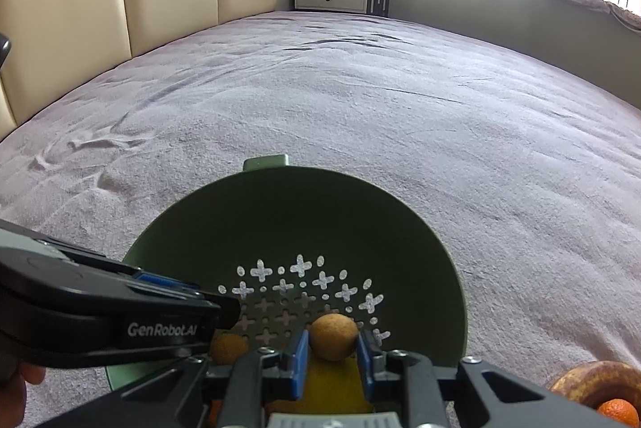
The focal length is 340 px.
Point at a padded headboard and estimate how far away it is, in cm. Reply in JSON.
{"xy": [92, 23], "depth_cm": 63.2}
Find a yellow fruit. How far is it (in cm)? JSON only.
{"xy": [333, 388], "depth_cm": 14.6}
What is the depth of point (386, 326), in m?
0.238
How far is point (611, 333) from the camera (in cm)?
23.0
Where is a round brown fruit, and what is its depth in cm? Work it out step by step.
Position in the image: (333, 337)
Opposite edges: (333, 313), (333, 361)
Size in pixels = 361 - 313 = 48 px
Actual size ≈ 2.2 cm
Depth = focal length × actual size / size in pixels = 340 × 2.2 / 48 = 15.6 cm
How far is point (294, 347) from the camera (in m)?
0.114
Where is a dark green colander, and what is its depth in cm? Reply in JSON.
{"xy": [294, 225], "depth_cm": 25.5}
